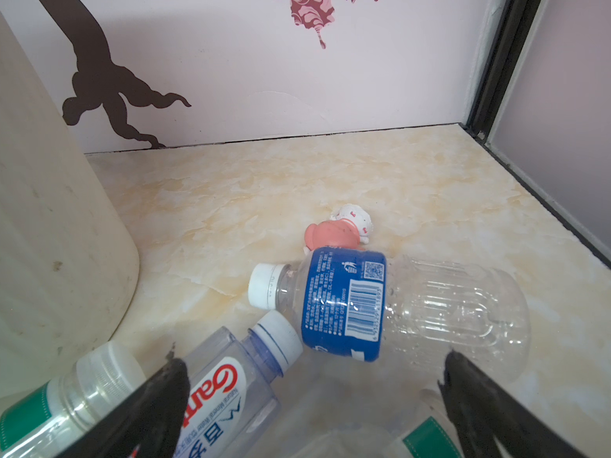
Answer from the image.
Given the bin wall at pixel (24, 224) and the small pink toy at pixel (335, 231), return the one farther from the camera. The small pink toy
Distance to pixel (233, 31) exceeds distance to pixel (277, 332) by how much (inches)? No need to be exact. 9in
Which is farther from the spot the photo was taken from, pixel (230, 91) or pixel (14, 145)? Pixel (230, 91)
Tell me the distance between the bin wall at pixel (24, 224) and pixel (230, 91). In inches, please. No need to be exact. 14in
Say how far the small pink toy at pixel (335, 231) is from pixel (196, 151). In inches, please. No need to be exact. 12in
So how far away from us is pixel (321, 374) in this picture (inches)? No need to be exact. 7in
How far is pixel (577, 285) from me, looking through this camera (inches)? No need to be exact. 8in
